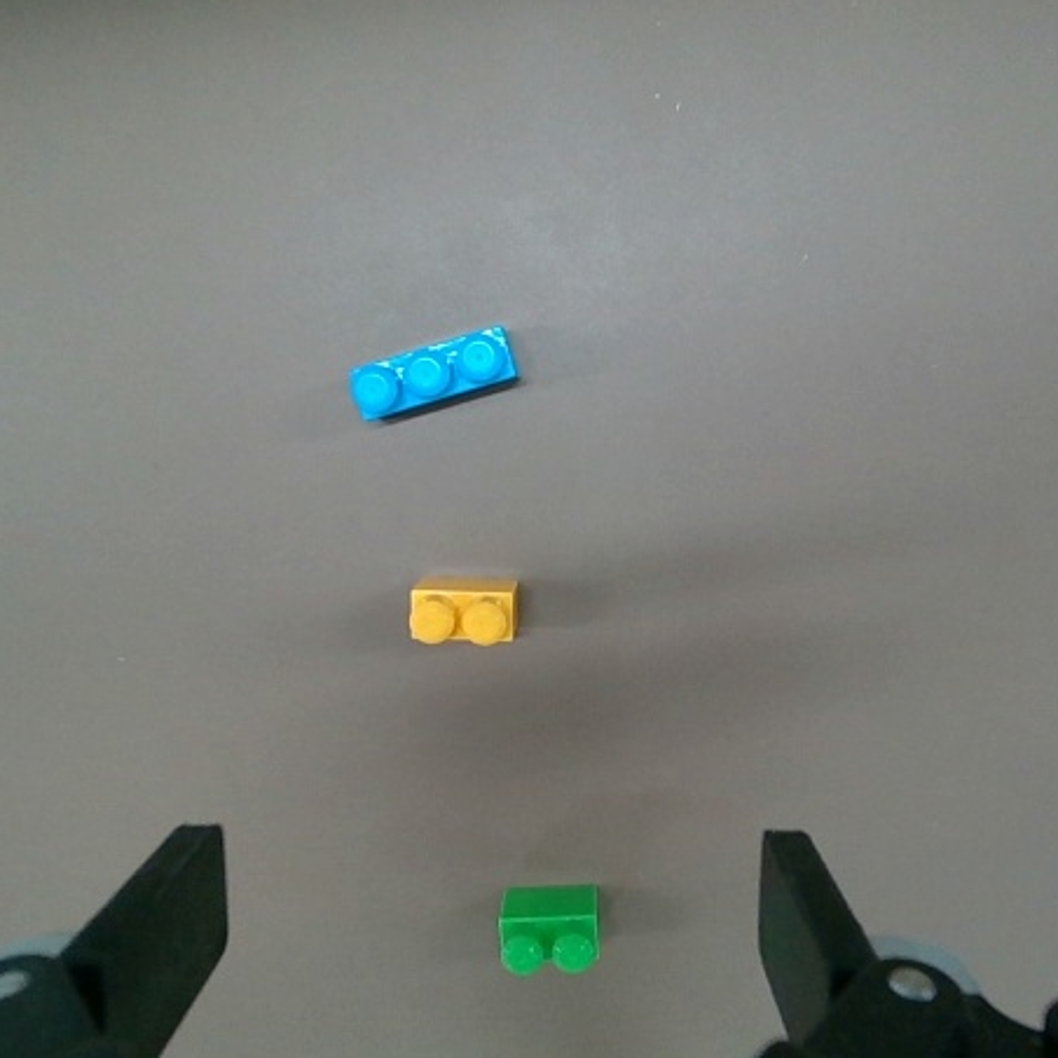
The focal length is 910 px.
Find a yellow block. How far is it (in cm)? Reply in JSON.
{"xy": [466, 616], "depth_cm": 54.2}
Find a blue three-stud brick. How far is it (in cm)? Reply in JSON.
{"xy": [431, 371], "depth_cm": 52.2}
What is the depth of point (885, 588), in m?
0.58
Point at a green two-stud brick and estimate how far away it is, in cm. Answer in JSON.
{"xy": [553, 925], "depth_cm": 57.5}
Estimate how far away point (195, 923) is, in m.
0.14
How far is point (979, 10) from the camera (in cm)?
52.9
